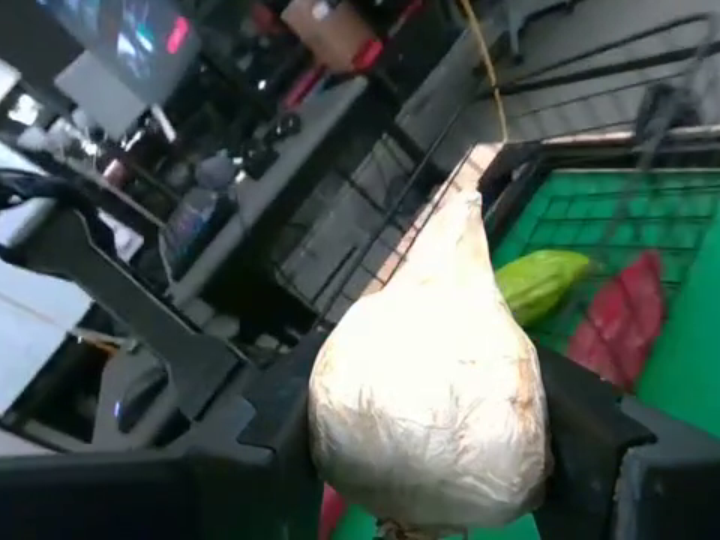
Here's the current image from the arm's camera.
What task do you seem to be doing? Picking up and moving produce
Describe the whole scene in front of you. My dark gripper is holding a pale garlic bulb with a papery skin above a bright green surface, where a yellow-green item and a red item lie near a black wire rack or basket. Behind that is a cluttered workspace with a dark table, electronics and a screen. The view is tilted and the background is blurry.
Give the depth of the white bulb seen at 428,393 relative to the camera. In cm, please. Tell me briefly. 7.7cm, roughly.
Depth estimate for pixel 234,230, please. In cm, please. Tell me briefly. Roughly 77.8cm.
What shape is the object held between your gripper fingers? Round, tapering to a narrow neck
